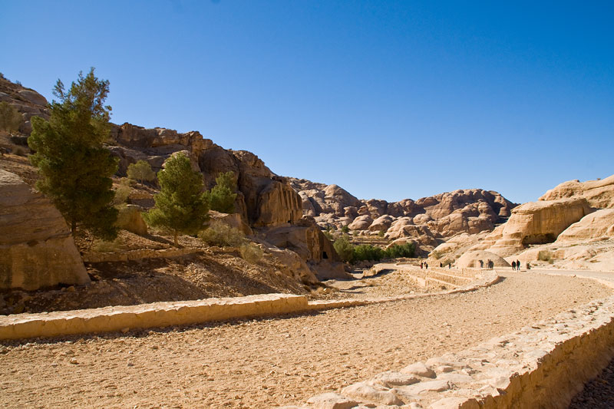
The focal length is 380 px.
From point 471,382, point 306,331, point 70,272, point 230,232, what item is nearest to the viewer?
point 471,382

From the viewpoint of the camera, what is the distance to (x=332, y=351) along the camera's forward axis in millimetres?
6391

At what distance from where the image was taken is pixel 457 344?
7.03m

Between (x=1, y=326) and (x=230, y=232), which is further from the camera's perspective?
(x=230, y=232)

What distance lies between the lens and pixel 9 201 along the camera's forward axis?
1152 cm

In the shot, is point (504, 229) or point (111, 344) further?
point (504, 229)

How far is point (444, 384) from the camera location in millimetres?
4137

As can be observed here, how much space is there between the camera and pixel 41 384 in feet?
14.8

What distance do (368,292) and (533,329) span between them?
68.4 feet

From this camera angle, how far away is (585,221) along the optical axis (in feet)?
127

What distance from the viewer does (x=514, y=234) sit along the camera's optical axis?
44.7 m

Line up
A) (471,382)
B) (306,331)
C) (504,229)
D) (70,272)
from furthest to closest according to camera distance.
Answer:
1. (504,229)
2. (70,272)
3. (306,331)
4. (471,382)

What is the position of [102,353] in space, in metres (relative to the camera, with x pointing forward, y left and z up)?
(5.95, 3.23, -2.35)

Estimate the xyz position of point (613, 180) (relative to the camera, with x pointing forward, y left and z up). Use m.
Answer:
(44.78, -36.44, 2.83)

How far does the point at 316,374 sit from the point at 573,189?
179ft

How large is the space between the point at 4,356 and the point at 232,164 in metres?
49.8

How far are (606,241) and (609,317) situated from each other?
32.4 meters

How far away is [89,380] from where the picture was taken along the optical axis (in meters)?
4.70

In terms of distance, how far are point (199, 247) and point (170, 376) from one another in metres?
14.8

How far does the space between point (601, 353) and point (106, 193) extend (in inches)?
594

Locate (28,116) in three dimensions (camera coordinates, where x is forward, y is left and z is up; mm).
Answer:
(38375, 28416, 8990)

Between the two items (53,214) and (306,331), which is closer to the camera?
(306,331)

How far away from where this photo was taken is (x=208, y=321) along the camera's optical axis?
8.36 m
